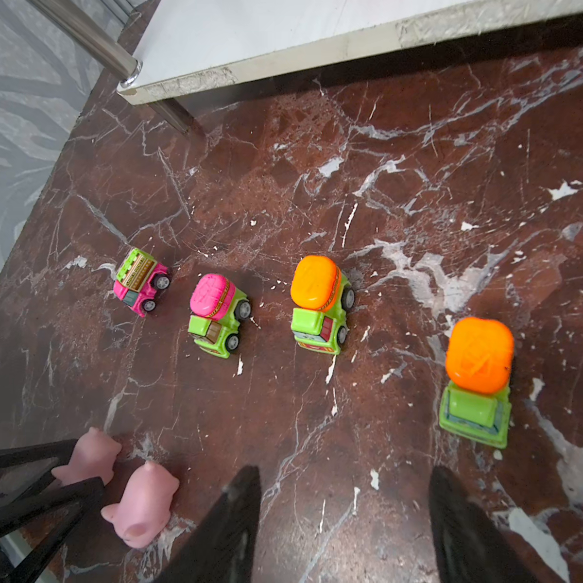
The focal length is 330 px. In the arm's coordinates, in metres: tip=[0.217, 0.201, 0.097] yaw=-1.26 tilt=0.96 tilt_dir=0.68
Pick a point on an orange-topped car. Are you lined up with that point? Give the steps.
Orange-topped car: pixel (321, 290)
Going straight down, the gripper lands at: (416, 465)
Gap right in the picture ~ -0.036 m
Gap up in the picture ~ 0.084 m
Picture right, in the arm's axes = (cos(yaw), sin(yaw)) = (cos(-1.26), sin(-1.26)) = (0.306, -0.952)
Picture up, in the arm's axes = (-sin(yaw), cos(yaw)) = (0.952, 0.306)
Move = gap right * picture right + gap up * picture up = -0.036 * (0.306, -0.952) + 0.084 * (0.952, 0.306) = (0.069, 0.060) m
Target = tip + move = (0.217, 0.201) + (0.069, 0.060) = (0.286, 0.261) m
Distance to move = sqrt(0.069**2 + 0.060**2) = 0.091 m
Lined up (within 0.02 m)? 0.091 >= 0.02, so no
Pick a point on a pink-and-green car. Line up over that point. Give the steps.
Pink-and-green car: pixel (143, 276)
Going straight down, the gripper lands at: (416, 465)
Gap right in the picture ~ -0.219 m
Gap up in the picture ~ 0.136 m
Picture right, in the arm's axes = (cos(yaw), sin(yaw)) = (cos(-1.26), sin(-1.26)) = (0.306, -0.952)
Picture up, in the arm's axes = (-sin(yaw), cos(yaw)) = (0.952, 0.306)
Move = gap right * picture right + gap up * picture up = -0.219 * (0.306, -0.952) + 0.136 * (0.952, 0.306) = (0.062, 0.250) m
Target = tip + move = (0.217, 0.201) + (0.062, 0.250) = (0.279, 0.451) m
Distance to move = sqrt(0.062**2 + 0.250**2) = 0.258 m
Lined up before moving (within 0.02 m)? 0.258 >= 0.02, so no
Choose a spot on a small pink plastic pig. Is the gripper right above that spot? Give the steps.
Small pink plastic pig: pixel (140, 515)
Going straight down, the gripper lands at: (416, 465)
Gap right in the picture ~ -0.172 m
Gap up in the picture ~ -0.028 m
Picture right, in the arm's axes = (cos(yaw), sin(yaw)) = (cos(-1.26), sin(-1.26)) = (0.306, -0.952)
Picture up, in the arm's axes = (-sin(yaw), cos(yaw)) = (0.952, 0.306)
Move = gap right * picture right + gap up * picture up = -0.172 * (0.306, -0.952) + (-0.028) * (0.952, 0.306) = (-0.079, 0.155) m
Target = tip + move = (0.217, 0.201) + (-0.079, 0.155) = (0.138, 0.356) m
Distance to move = sqrt((-0.079)**2 + 0.155**2) = 0.174 m
Lined up (within 0.02 m)? 0.174 >= 0.02, so no
